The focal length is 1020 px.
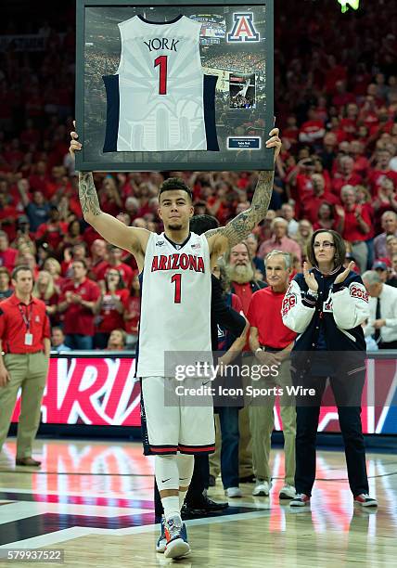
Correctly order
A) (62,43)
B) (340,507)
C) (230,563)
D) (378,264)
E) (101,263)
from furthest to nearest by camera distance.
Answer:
(62,43), (101,263), (378,264), (340,507), (230,563)

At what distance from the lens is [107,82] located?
7020mm

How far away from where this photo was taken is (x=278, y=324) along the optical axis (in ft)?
30.4

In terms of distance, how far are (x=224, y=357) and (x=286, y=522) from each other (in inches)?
77.0

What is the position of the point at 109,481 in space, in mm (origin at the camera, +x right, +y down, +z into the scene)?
(-871, 1938, 10000)

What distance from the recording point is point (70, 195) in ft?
64.0

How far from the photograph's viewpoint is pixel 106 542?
677cm

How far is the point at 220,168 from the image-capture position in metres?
6.81

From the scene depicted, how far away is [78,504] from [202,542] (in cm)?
192

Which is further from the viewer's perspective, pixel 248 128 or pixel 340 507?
pixel 340 507

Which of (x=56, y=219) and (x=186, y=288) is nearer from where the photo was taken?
(x=186, y=288)

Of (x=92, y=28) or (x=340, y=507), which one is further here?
(x=340, y=507)

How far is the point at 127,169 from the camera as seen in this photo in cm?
687

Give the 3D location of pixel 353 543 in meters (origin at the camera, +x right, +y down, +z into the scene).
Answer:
(1.04, 1.73, 6.78)

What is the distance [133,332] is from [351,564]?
29.5 feet

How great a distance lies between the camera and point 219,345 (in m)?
9.53

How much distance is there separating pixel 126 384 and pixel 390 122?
22.5 feet

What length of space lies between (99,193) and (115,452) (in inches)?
307

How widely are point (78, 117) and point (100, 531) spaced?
114 inches

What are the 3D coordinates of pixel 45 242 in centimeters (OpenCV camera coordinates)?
(-272, -74, 1816)

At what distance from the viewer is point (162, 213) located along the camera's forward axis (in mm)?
6816

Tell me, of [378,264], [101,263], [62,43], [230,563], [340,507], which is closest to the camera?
[230,563]

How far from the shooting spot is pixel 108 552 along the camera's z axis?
642 centimetres
